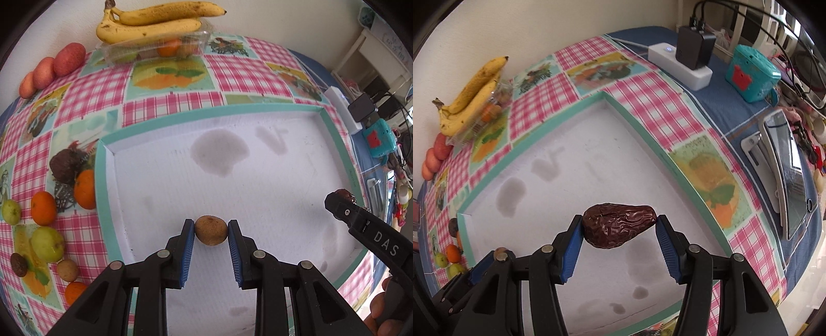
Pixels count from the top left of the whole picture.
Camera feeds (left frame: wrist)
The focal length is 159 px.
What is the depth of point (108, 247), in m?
0.092
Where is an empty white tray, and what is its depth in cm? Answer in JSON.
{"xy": [258, 181], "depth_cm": 15.4}
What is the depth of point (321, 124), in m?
0.187
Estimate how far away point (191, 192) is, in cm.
14.1
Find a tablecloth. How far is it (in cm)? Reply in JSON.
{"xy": [165, 88], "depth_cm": 16.8}
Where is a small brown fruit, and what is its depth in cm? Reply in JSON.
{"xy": [210, 230], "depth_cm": 11.2}
